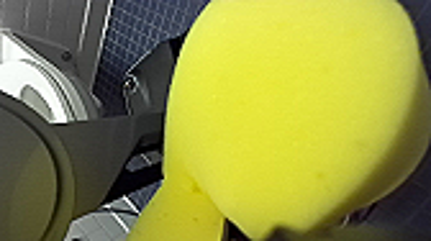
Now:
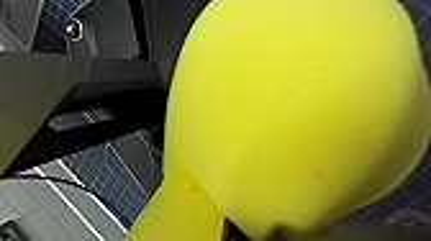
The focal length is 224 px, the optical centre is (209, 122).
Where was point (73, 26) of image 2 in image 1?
[129, 81]
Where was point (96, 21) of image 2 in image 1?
[147, 75]
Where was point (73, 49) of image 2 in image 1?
[130, 102]
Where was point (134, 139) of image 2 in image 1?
hidden
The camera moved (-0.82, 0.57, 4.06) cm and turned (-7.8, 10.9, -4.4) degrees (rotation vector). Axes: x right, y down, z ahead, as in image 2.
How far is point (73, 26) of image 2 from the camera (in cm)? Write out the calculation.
In image 1: (129, 81)
Lens distortion: small
With the camera's turn undone = (129, 81) rotated by (7.8, -10.9, 4.4) degrees = (78, 34)
Shift in y = 34 − 26 = 8 px, too small to triangulate
Depth ≈ 55.1 cm
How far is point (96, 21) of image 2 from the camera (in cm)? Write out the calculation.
In image 1: (147, 75)
Lens distortion: small
With the camera's turn undone = (147, 75) rotated by (7.8, -10.9, 4.4) degrees = (100, 30)
Shift in y = 30 − 21 = 9 px, too small to triangulate
Depth ≈ 54.4 cm
